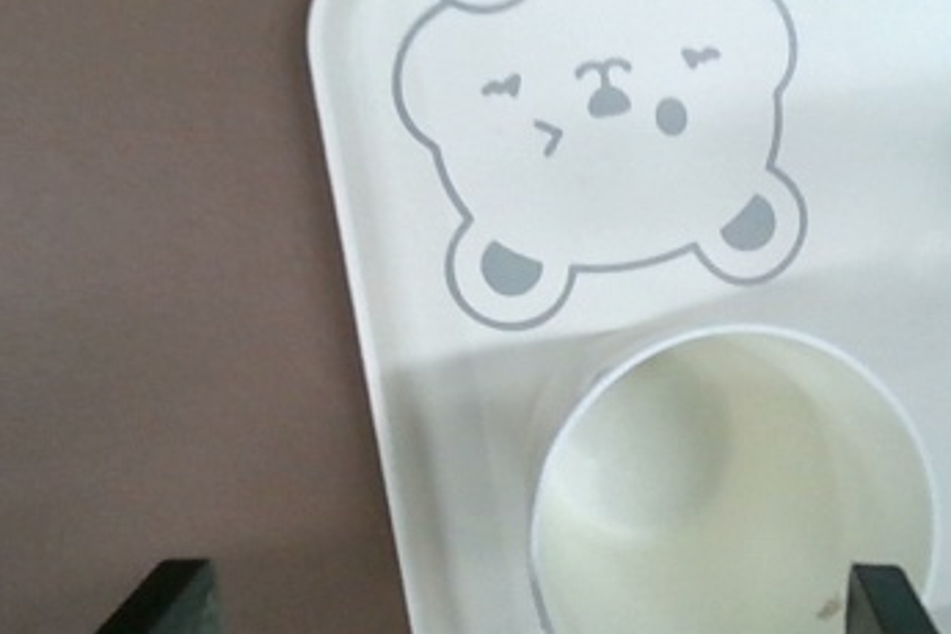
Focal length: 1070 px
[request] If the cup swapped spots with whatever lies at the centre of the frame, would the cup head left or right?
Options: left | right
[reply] left
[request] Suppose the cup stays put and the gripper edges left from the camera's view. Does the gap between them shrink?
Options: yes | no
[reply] no
